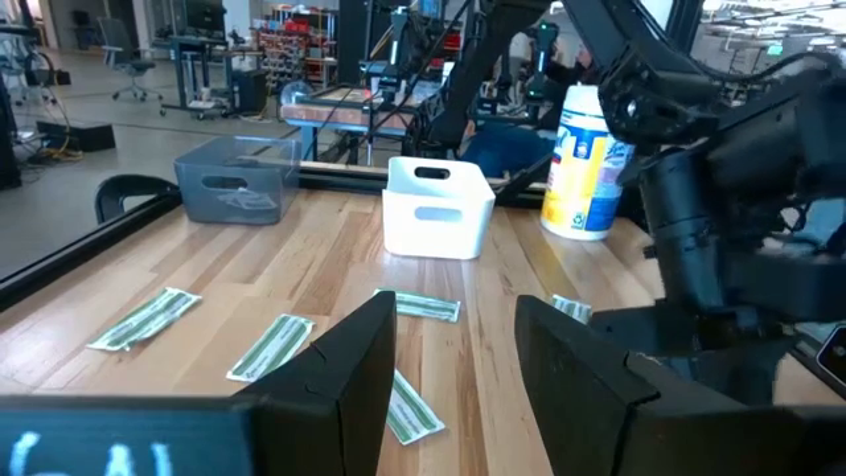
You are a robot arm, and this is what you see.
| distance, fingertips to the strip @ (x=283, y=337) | 30.2 centimeters |
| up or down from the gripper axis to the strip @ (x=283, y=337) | down |
